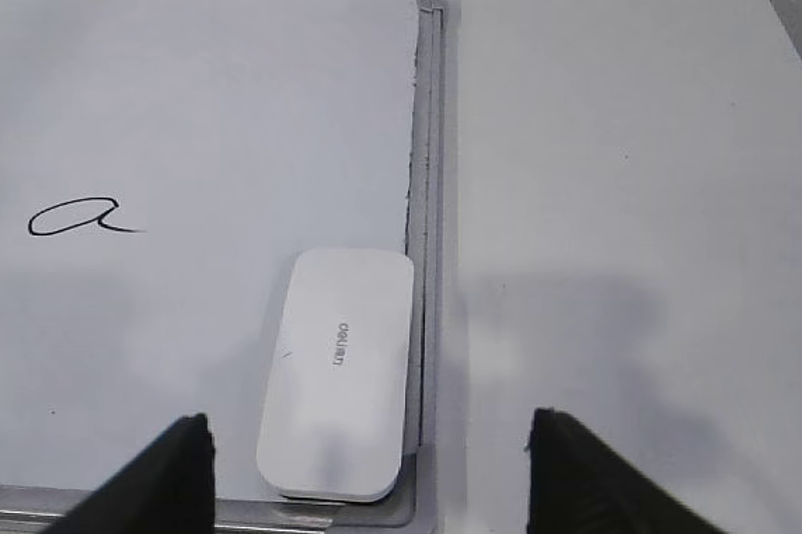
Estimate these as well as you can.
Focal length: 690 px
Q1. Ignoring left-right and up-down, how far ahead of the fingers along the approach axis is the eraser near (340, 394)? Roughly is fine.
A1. 162 millimetres forward.

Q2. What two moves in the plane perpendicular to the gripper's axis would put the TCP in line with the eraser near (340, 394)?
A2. Move the gripper 10 millimetres to the left and 86 millimetres down.

